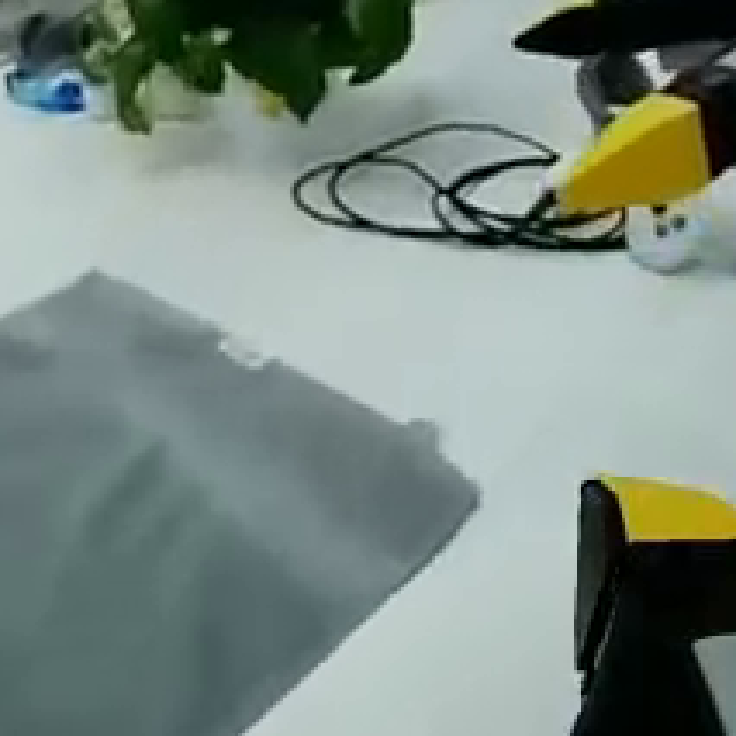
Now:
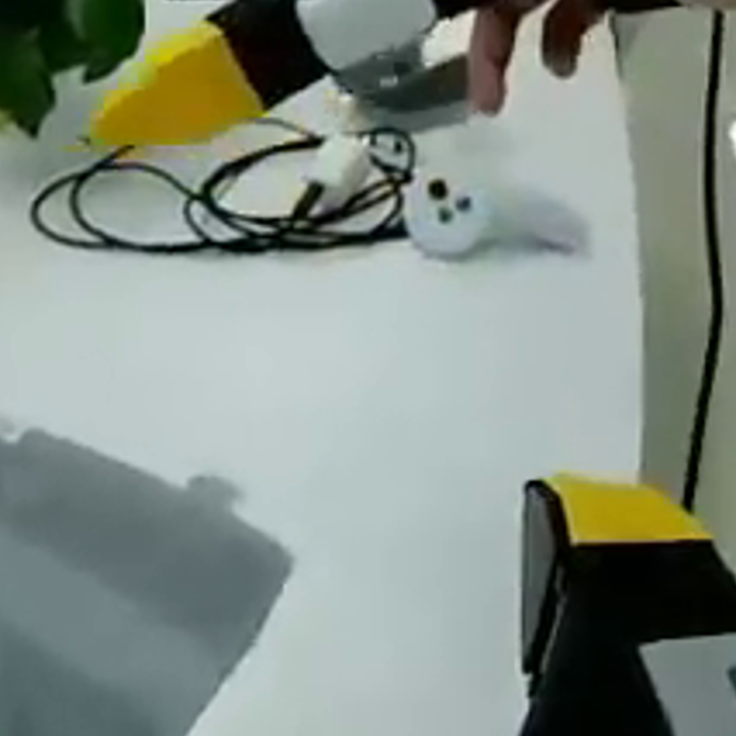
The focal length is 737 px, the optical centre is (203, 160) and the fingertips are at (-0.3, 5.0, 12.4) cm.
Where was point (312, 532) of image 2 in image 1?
[502, 477]
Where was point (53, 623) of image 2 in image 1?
[260, 517]
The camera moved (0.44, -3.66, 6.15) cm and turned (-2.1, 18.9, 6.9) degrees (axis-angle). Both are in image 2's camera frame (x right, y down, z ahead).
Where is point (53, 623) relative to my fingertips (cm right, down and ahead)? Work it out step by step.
In image 1: (260, 517)
Lens distortion: too large to triangulate
Depth by eye ≈ 26.7 cm
Right of the camera ≈ -6.4 cm
Down from the camera ≈ 20.0 cm
Offset = (right, down, depth) − fingertips = (-6.4, 20.0, 26.7) − (-0.3, 5.0, 12.4) = (-6.1, 15.0, 14.3) cm
Between the fingers? no
